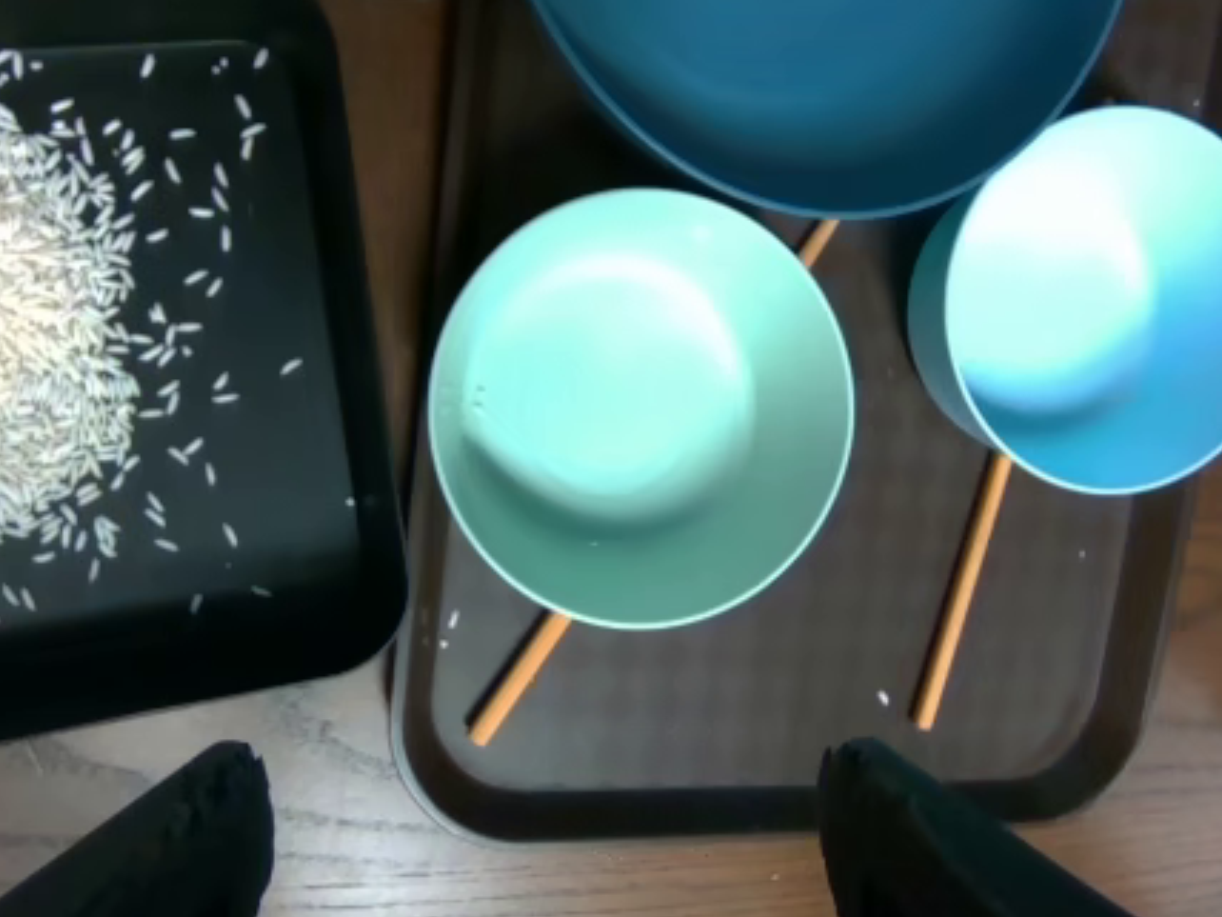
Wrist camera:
Question: Is the 9cm opening of the gripper wide enough for the mint-green bowl at pixel (640, 384)?
Answer: no

Question: In the wrist camera image, does the black tray at pixel (104, 658) need to be moved right or left to be at the mint-green bowl at pixel (640, 384)?
Answer: right

Question: On the screen, to get to the mint-green bowl at pixel (640, 384), which vertical direction does the black tray at pixel (104, 658) need to take?
Answer: up

